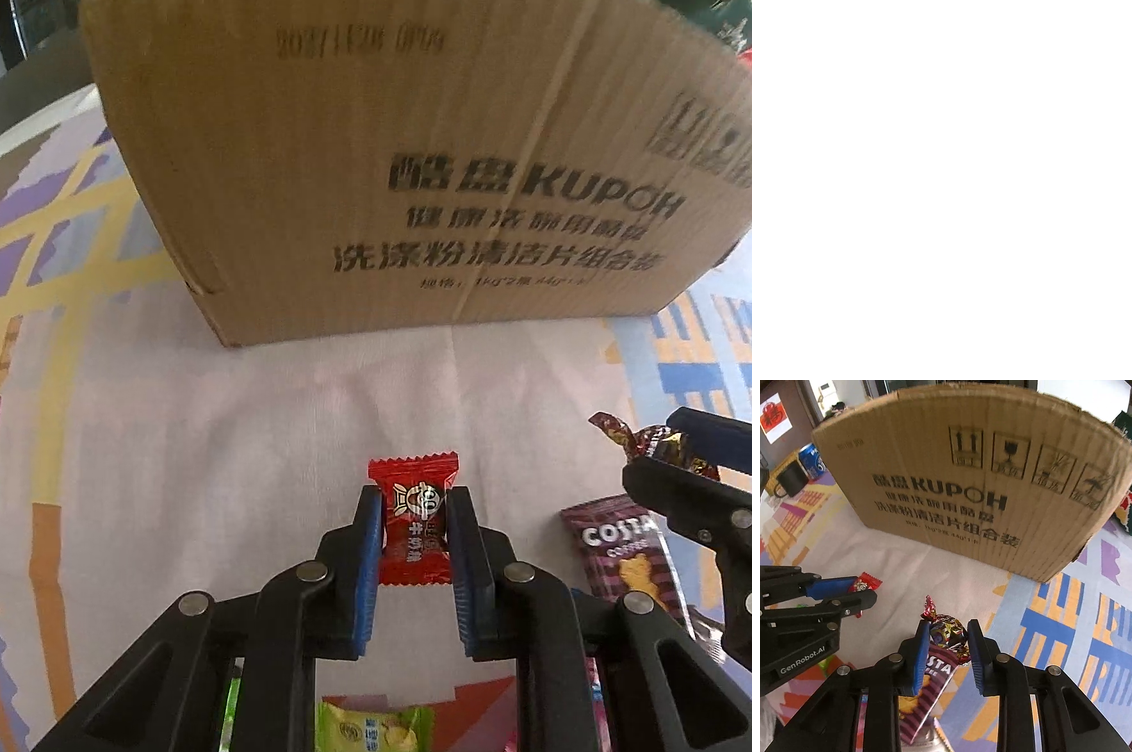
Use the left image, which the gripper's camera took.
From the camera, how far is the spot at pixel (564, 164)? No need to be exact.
9 centimetres
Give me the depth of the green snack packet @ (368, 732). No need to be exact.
9 centimetres
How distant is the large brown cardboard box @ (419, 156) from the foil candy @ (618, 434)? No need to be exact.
11 centimetres
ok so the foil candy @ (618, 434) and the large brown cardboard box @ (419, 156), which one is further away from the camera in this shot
the foil candy
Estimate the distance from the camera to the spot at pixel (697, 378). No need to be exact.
17 centimetres
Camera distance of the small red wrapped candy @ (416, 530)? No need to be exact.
11 centimetres
